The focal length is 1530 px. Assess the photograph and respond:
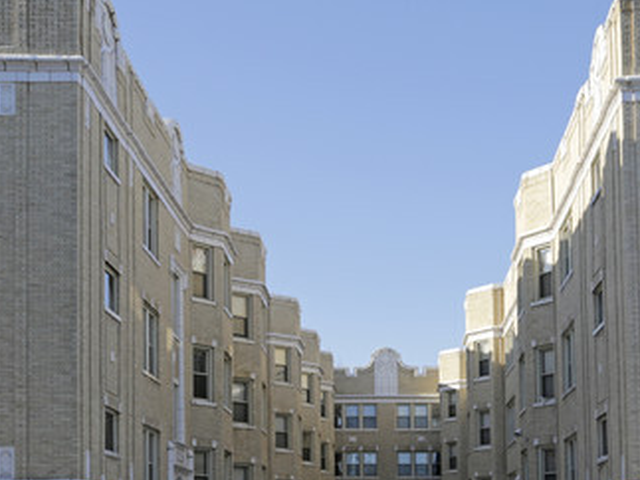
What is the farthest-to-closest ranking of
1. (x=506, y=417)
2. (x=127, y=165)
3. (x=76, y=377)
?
(x=506, y=417) → (x=127, y=165) → (x=76, y=377)

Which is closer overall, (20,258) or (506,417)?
(20,258)

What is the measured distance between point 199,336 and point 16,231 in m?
17.4

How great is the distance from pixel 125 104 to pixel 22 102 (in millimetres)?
6194

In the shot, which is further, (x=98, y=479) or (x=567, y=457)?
(x=567, y=457)

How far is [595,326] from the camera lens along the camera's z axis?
116 ft

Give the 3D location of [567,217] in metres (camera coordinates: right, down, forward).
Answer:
(6.76, -0.62, 41.71)

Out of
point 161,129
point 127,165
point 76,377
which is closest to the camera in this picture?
point 76,377

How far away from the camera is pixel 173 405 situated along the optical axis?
142 ft

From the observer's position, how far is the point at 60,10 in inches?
1191

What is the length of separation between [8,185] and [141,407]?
8841 millimetres

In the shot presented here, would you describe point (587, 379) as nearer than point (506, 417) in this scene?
Yes

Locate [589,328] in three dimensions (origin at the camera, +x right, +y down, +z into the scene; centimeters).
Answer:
(636, 208, 3598)

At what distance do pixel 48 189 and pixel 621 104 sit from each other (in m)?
11.3

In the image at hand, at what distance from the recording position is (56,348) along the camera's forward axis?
2953 cm

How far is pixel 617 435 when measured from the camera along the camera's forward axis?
100ft

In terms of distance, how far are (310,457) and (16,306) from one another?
4736cm

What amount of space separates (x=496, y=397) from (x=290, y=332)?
1019 centimetres

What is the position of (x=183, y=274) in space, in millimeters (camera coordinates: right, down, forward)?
(-4012, 1023, 45276)

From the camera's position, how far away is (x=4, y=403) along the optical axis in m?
29.4

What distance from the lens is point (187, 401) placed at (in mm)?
45043

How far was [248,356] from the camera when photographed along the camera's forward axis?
54955 mm

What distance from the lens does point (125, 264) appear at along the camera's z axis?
115 ft
